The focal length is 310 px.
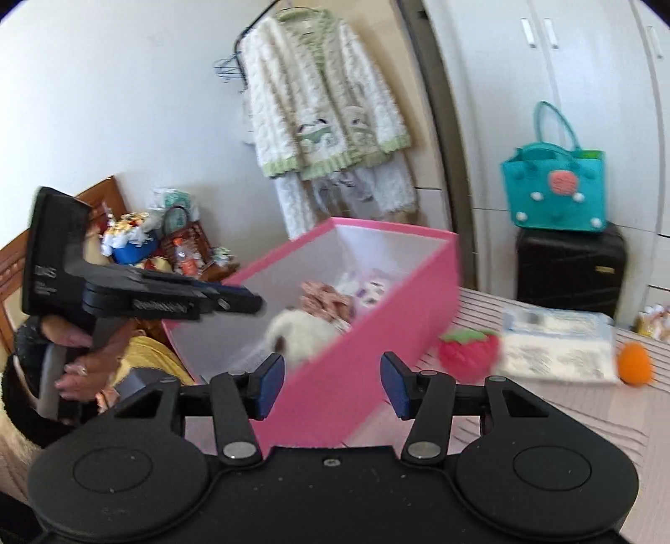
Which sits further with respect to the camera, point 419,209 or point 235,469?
point 419,209

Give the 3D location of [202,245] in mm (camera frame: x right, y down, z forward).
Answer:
(-519, -178, 1175)

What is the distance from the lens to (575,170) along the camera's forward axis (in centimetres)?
53.8

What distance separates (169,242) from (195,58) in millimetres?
896

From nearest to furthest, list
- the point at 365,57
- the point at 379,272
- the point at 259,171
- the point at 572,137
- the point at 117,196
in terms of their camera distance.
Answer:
1. the point at 379,272
2. the point at 572,137
3. the point at 365,57
4. the point at 117,196
5. the point at 259,171

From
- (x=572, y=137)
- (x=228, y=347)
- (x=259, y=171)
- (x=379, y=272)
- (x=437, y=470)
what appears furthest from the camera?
(x=259, y=171)

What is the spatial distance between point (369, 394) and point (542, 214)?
72.3 centimetres

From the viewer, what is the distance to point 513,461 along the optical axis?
0.05 m

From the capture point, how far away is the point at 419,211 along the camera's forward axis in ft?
4.17

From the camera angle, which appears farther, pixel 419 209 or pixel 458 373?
pixel 419 209

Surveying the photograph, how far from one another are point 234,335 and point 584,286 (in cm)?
82.8

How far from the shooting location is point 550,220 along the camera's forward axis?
0.66 metres

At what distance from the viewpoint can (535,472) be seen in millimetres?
44

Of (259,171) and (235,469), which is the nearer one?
(235,469)

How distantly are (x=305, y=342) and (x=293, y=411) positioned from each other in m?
0.08

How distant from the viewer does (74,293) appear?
0.14 meters

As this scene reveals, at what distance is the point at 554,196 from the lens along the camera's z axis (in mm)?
615

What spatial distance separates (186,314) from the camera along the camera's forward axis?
178 millimetres

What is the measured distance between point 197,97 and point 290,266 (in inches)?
49.93

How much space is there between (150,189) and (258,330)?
1.15 meters

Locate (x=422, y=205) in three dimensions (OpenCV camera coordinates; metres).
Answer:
(0.383, -0.354, 1.241)

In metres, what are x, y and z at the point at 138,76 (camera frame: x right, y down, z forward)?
(-0.856, -0.950, 0.946)

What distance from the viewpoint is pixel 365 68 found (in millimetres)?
887
